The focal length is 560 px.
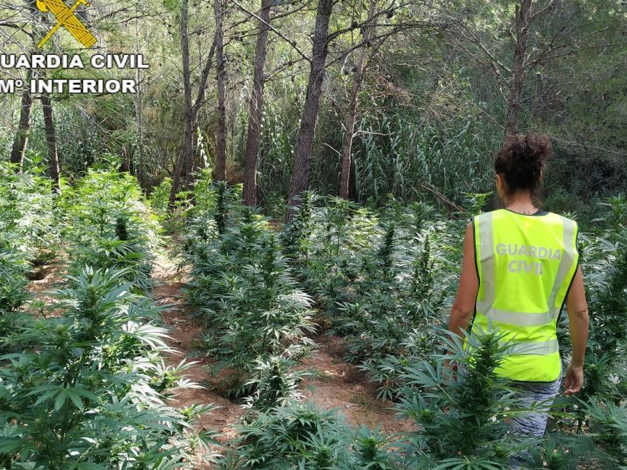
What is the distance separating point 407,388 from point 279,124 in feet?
28.3

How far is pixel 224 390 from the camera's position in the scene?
3.71m

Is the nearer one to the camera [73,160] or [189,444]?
[189,444]

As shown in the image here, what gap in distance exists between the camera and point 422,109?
667 centimetres

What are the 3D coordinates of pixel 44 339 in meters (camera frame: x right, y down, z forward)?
(-0.85, 0.33, 1.81)

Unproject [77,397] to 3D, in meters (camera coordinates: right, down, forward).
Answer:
(-0.69, 0.48, 1.68)

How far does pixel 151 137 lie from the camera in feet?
36.0

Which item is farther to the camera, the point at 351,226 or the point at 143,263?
the point at 351,226

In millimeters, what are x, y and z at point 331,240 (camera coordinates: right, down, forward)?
(187, 55, 5553)

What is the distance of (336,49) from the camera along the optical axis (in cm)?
689

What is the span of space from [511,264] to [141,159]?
33.4ft

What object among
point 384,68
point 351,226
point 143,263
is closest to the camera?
point 143,263

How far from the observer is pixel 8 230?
4.05 metres

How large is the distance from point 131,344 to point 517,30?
460 centimetres

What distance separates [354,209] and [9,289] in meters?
3.90

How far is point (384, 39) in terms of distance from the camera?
19.9ft

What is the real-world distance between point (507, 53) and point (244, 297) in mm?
11036

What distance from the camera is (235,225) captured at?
5607 millimetres

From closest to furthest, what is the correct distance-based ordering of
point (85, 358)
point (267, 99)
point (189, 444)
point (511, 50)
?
point (85, 358), point (189, 444), point (267, 99), point (511, 50)

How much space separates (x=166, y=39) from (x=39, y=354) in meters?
10.2

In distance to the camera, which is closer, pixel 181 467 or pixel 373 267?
pixel 181 467

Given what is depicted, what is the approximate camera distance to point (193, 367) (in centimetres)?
403

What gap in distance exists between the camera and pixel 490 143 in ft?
33.3
